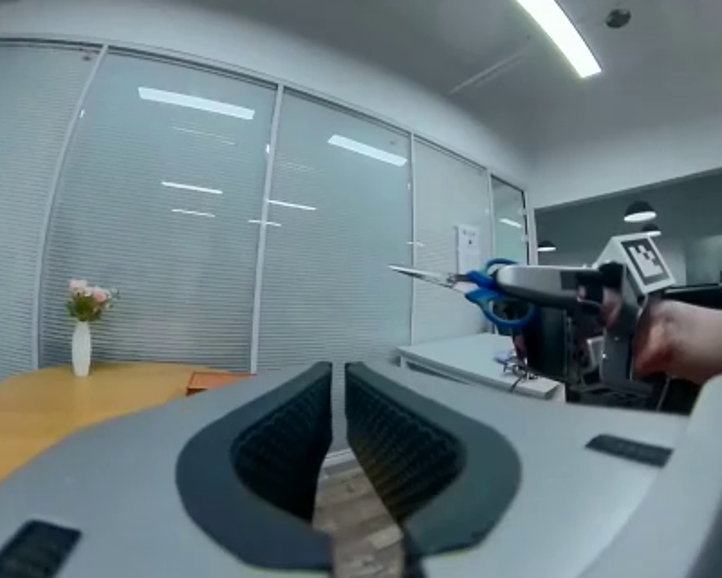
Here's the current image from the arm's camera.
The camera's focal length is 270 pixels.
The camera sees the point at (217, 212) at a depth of 121.3 centimetres.
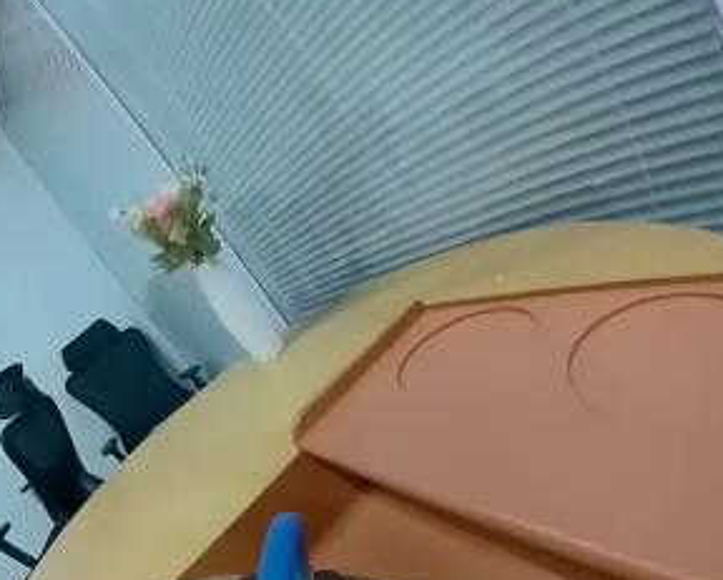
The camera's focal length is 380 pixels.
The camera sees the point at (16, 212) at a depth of 156.5 centimetres.
